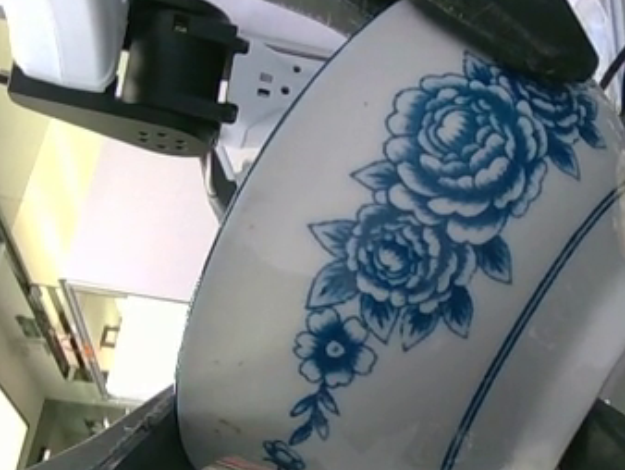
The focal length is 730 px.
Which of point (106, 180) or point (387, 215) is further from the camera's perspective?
point (106, 180)

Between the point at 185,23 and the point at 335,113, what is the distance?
0.407m

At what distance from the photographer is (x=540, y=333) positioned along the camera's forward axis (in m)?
0.111

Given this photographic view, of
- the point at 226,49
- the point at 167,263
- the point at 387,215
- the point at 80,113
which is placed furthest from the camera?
the point at 167,263

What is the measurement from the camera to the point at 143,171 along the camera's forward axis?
2664 millimetres

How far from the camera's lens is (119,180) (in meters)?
2.642

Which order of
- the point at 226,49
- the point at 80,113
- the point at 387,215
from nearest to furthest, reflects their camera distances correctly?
the point at 387,215 < the point at 80,113 < the point at 226,49

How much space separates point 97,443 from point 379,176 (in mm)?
58

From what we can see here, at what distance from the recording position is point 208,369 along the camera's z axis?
11.4 cm

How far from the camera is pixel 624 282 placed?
11.4cm

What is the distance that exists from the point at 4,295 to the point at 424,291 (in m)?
4.907

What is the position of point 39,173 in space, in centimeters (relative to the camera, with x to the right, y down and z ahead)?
(-141.7, -31.4, 398.7)

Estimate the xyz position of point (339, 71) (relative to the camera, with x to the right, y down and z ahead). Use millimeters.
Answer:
(4, -24, 112)

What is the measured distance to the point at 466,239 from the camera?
10.7cm

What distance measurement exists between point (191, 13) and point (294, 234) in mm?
415

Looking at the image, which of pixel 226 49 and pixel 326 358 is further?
pixel 226 49

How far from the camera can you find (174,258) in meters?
2.539

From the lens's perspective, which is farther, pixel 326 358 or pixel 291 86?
pixel 291 86

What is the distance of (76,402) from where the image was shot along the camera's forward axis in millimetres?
4991

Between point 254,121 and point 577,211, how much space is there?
1.302ft

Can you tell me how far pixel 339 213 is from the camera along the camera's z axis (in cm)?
10.8

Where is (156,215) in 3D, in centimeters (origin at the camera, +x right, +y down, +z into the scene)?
(-53.5, -6.2, 259.4)
